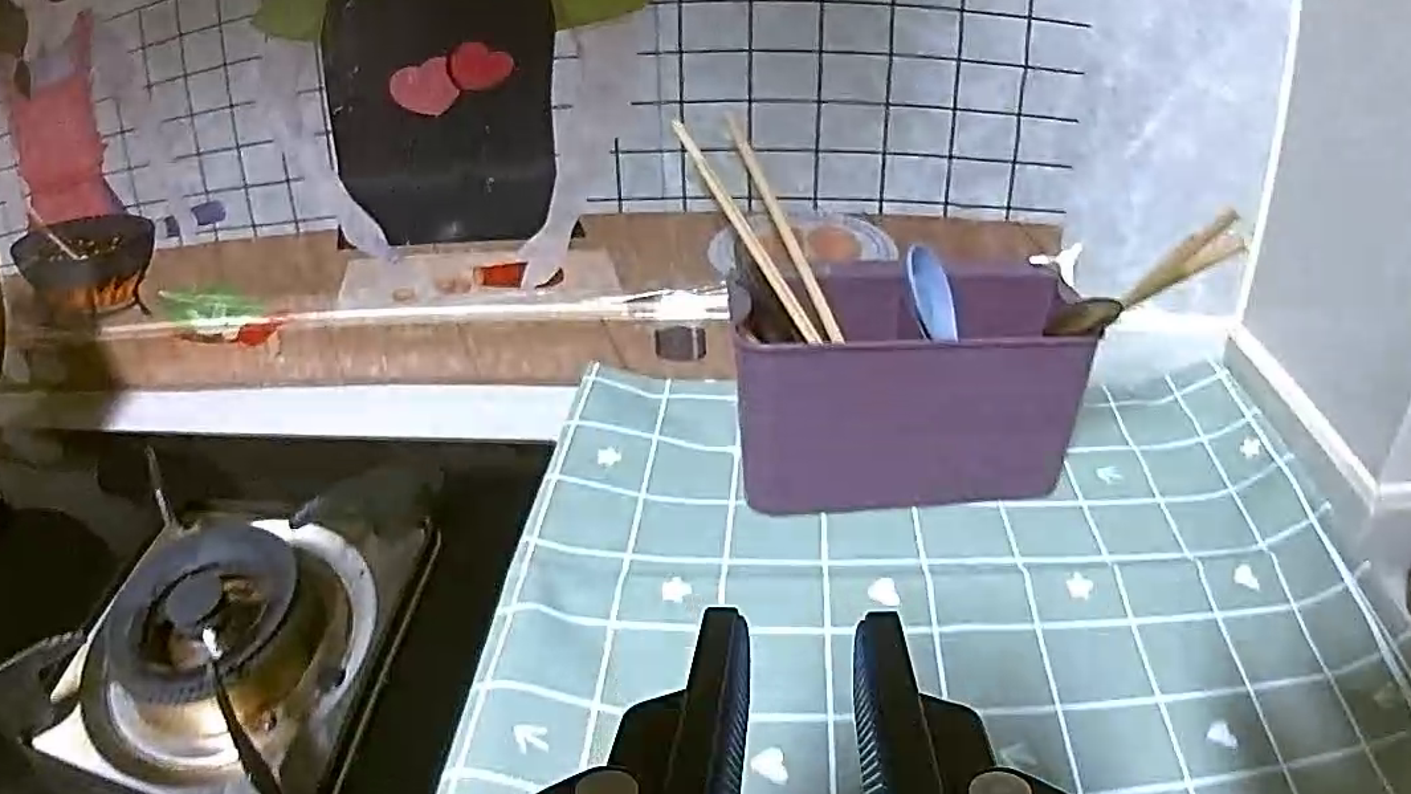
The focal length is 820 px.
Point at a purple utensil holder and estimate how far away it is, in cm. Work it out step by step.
Location: (890, 416)
Edge pixels: (738, 394), (1090, 371)
Size in the image = √((1090 − 738)² + (394 − 371)²) = 353 px
Actual size ≈ 18.2 cm
Depth = focal length × actual size ÷ size in the image = 820 × 18.2 ÷ 353 = 42.3 cm
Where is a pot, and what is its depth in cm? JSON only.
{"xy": [110, 255], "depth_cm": 49.1}
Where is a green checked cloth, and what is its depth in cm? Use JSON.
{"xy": [1162, 638], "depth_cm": 35.8}
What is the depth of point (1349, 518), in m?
0.37
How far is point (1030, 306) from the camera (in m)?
0.46
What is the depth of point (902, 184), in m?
0.48
